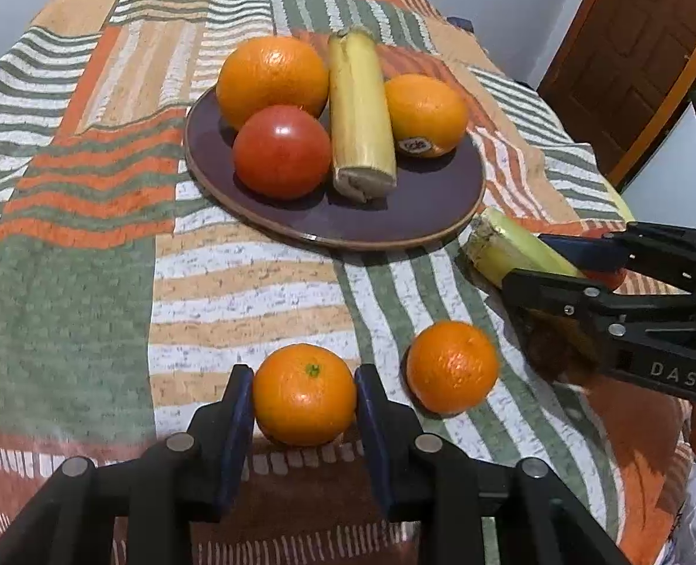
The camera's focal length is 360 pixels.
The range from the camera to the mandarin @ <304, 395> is ten centimetres.
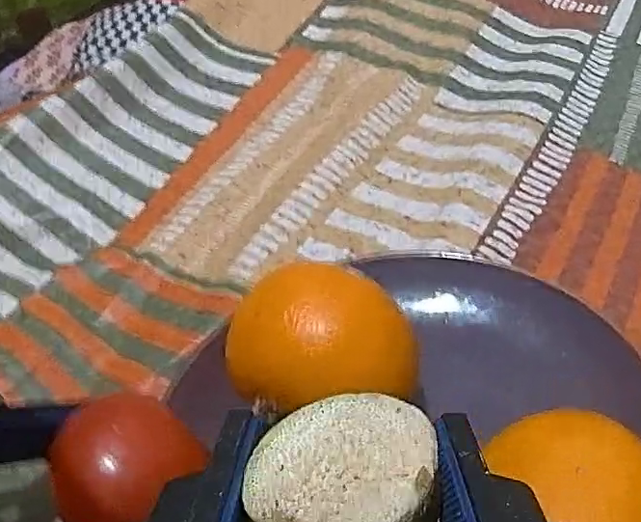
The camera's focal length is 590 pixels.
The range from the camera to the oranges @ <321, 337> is eighteen centimetres.
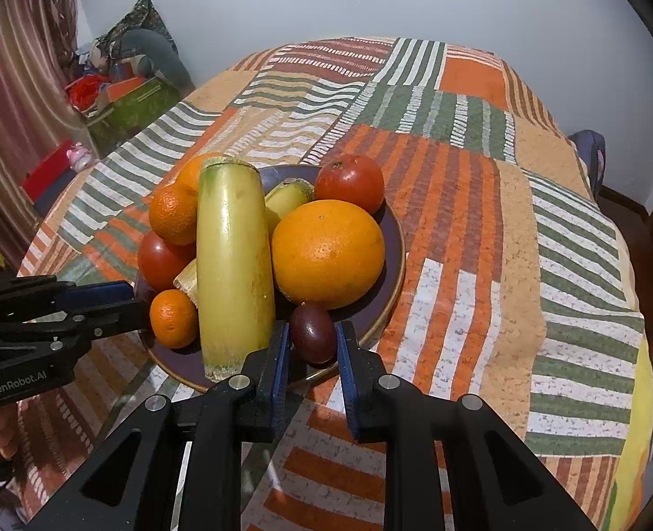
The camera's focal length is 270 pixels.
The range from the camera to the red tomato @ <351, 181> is sixteen centimetres.
